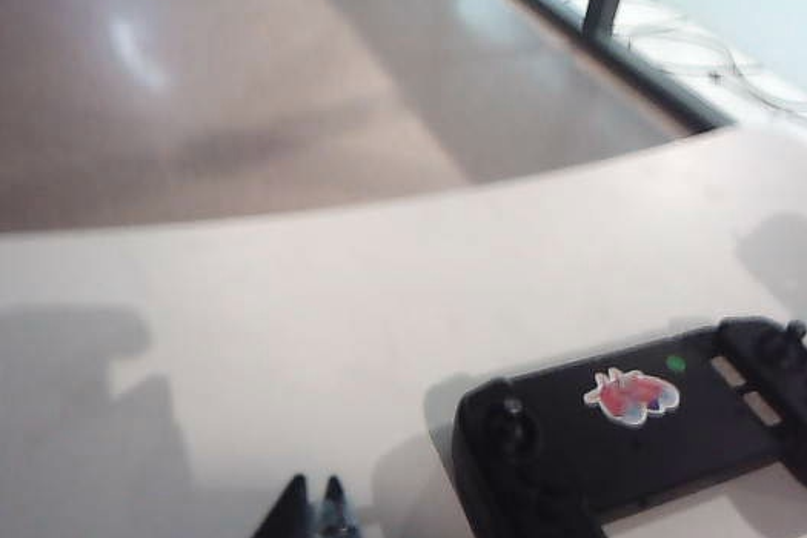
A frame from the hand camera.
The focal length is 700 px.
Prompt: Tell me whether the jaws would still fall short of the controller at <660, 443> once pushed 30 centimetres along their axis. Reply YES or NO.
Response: NO

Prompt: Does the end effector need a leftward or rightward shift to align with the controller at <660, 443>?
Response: right

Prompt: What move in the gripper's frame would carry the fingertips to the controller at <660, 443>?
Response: 14.6 centimetres to the right, 18.4 centimetres down, 18.8 centimetres forward

